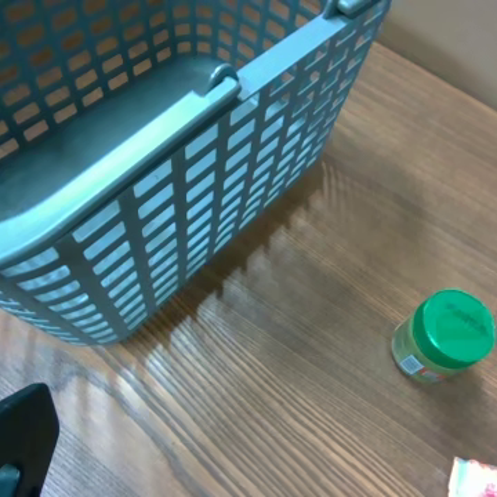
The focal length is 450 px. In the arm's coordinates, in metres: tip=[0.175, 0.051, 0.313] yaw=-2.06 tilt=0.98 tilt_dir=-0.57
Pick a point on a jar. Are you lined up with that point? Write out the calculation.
Jar: pixel (445, 337)
Where the gripper would land if it went straight down: (230, 477)
Offset right in the image ~ 0.169 m
Offset up in the image ~ 0.105 m
Image right, in the arm's axes = (cos(yaw), sin(yaw)) = (cos(-2.06), sin(-2.06)) = (-0.470, -0.883)
Image up, in the arm's axes = (-sin(yaw), cos(yaw)) = (0.883, -0.470)
Move = offset right * image right + offset up * image up = 0.169 * (-0.470, -0.883) + 0.105 * (0.883, -0.470) = (0.013, -0.199) m
Target = tip + move = (0.175, 0.051) + (0.013, -0.199) = (0.188, -0.148) m
Distance to move = sqrt(0.013**2 + (-0.199)**2) = 0.199 m
Lined up (within 0.02 m)? 0.199 >= 0.02, so no
